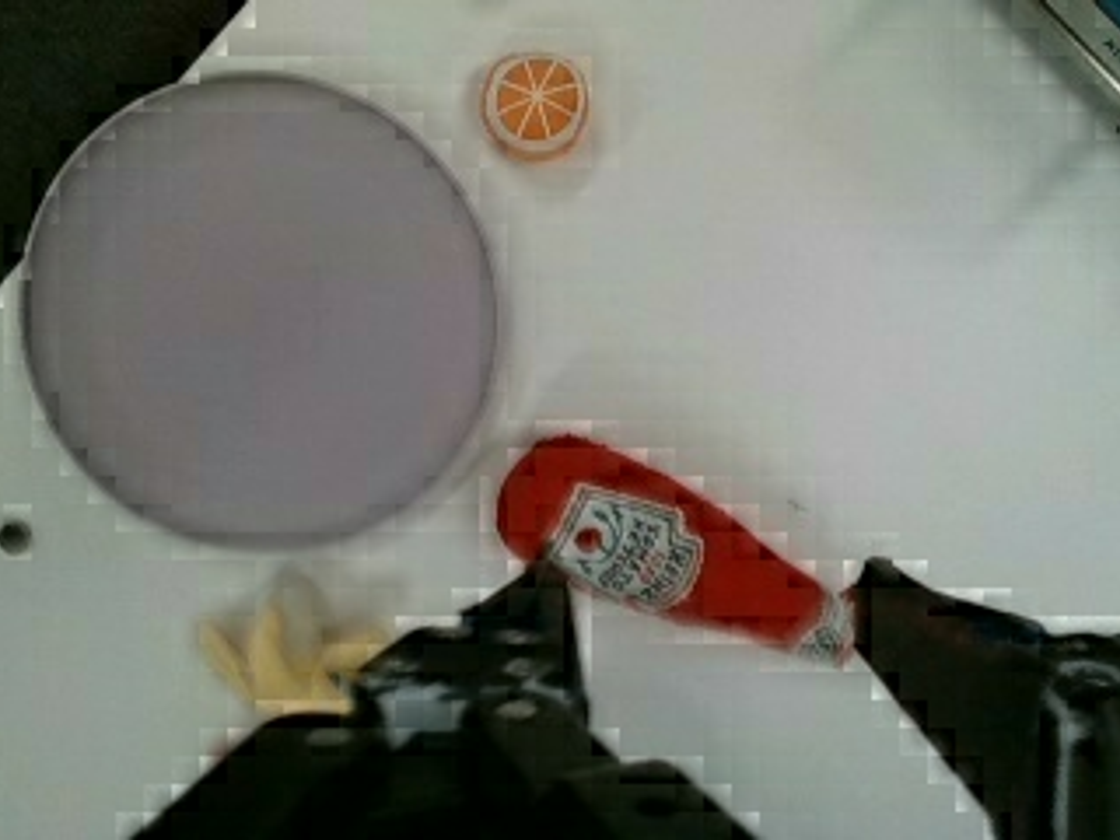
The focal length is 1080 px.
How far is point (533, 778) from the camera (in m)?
0.09
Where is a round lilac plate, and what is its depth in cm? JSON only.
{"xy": [260, 306], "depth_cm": 55.7}
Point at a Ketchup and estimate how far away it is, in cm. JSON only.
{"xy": [663, 561], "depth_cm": 53.9}
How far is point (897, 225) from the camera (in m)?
0.59
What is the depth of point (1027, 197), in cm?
59.3
